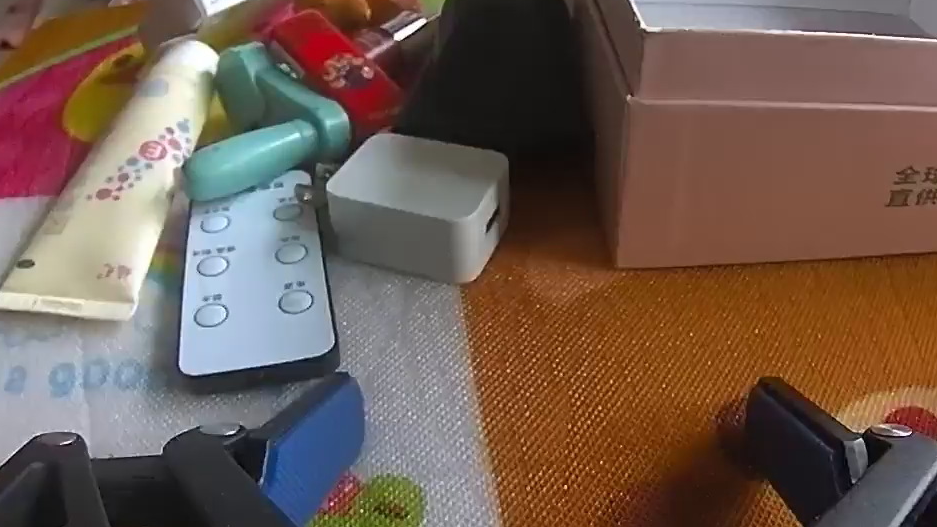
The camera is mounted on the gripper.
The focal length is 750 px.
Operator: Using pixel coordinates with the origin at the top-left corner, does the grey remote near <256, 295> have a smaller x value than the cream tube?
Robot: no
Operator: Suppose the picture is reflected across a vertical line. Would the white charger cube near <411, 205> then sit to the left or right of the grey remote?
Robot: left
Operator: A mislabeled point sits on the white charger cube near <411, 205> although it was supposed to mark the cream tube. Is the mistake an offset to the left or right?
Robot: right
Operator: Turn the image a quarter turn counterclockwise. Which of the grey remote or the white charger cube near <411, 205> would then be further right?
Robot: the grey remote
